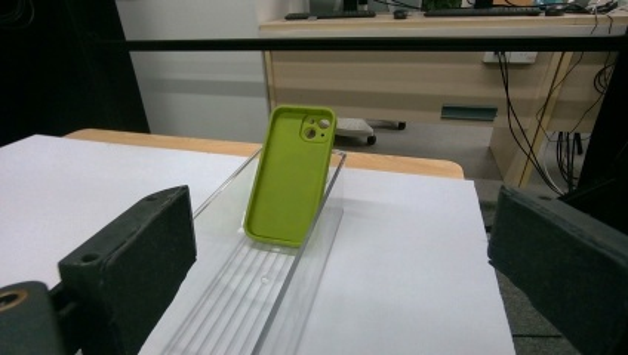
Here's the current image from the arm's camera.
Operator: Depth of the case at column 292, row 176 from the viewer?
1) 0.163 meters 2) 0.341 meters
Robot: 2)
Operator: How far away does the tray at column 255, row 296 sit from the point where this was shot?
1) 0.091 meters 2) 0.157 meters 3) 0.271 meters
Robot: 3)
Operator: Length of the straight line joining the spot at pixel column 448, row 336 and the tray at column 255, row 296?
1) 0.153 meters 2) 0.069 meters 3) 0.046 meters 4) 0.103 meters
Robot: 1)
